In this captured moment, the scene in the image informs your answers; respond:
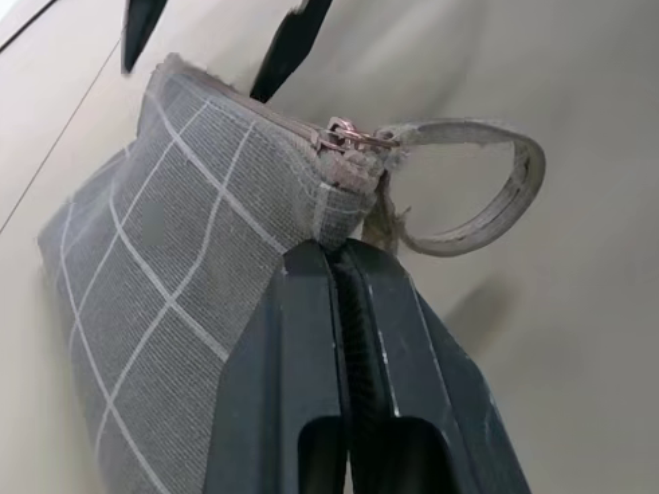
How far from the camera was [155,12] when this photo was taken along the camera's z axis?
21.0 centimetres

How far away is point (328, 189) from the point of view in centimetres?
9.0

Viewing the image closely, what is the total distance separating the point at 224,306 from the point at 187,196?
0.033 m

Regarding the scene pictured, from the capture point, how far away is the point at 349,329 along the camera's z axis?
72 millimetres

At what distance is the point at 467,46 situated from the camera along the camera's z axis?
0.228 metres

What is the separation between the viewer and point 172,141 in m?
0.146

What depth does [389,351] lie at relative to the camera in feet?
0.210

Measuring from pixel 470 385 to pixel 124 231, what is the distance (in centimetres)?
12.9

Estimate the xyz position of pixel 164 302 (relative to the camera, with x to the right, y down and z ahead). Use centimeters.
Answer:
(-4.4, 1.5, 13.8)

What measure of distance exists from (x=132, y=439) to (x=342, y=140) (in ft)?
0.305

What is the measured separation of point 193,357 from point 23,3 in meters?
0.682

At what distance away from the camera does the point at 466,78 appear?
0.216 metres

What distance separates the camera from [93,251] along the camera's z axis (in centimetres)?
17.8

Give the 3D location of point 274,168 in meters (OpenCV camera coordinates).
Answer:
(-0.012, -0.016, 0.109)

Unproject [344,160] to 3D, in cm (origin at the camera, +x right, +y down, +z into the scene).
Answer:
(0.2, -1.5, 9.2)

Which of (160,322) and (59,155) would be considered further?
(59,155)

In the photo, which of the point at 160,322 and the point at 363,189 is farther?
the point at 160,322

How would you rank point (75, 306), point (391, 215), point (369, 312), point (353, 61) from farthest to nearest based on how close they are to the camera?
point (353, 61) → point (75, 306) → point (391, 215) → point (369, 312)

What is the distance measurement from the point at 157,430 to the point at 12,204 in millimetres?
289

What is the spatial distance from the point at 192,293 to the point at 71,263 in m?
0.086

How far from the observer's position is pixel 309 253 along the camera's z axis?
8.4 cm

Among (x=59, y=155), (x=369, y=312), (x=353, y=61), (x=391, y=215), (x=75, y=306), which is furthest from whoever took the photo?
(x=59, y=155)

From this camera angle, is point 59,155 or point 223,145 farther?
point 59,155
